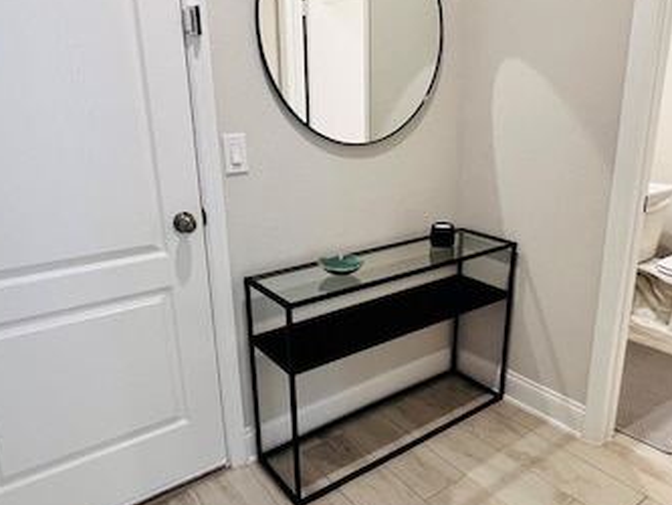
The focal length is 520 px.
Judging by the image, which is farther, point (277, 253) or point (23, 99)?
point (277, 253)

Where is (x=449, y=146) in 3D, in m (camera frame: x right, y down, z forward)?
(0.48, -0.45, 2.18)

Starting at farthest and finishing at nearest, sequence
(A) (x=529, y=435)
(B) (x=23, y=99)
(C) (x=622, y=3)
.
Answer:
1. (A) (x=529, y=435)
2. (C) (x=622, y=3)
3. (B) (x=23, y=99)

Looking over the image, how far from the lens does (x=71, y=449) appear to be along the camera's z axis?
1.57 m

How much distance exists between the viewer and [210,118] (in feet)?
5.11

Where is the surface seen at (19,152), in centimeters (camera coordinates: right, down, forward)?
(-77, -25, 133)

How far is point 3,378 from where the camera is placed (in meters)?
1.42

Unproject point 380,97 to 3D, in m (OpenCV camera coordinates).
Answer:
(0.17, -0.58, 1.95)

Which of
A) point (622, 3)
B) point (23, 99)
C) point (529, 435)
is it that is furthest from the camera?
point (529, 435)

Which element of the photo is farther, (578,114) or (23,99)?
(578,114)

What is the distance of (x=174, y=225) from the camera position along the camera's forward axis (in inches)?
61.6

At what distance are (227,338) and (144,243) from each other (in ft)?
1.38

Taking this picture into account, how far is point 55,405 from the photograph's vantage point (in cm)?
151

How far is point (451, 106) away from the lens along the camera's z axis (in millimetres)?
2142

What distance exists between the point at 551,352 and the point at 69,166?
180 cm

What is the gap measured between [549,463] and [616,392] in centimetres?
37

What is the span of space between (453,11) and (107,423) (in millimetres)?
1900

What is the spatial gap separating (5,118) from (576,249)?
5.91ft

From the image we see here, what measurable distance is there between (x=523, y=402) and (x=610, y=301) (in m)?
0.64

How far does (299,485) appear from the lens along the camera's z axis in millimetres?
1718

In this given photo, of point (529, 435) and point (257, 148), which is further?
point (529, 435)

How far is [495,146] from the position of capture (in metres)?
2.08

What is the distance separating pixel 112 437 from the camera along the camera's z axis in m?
1.62
